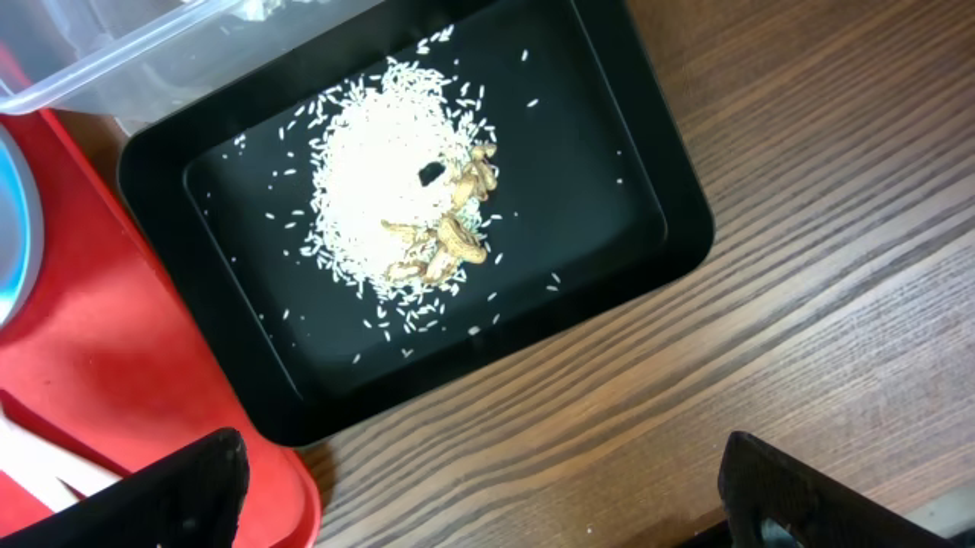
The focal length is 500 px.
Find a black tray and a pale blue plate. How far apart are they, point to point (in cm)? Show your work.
Black tray: pixel (600, 230), depth ≈ 28.9 cm
Pale blue plate: pixel (22, 221), depth ≈ 28.1 cm
Offset in the image plane ≈ 33.4 cm
Depth offset = 28.9 - 28.1 = 0.8 cm
Straight-line distance = √(offset in the image plane² + depth offset²) = √(33.4² + 0.8²) = 33.4 cm
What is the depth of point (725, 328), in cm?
29.9
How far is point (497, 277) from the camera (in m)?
0.293
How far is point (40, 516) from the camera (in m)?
0.320
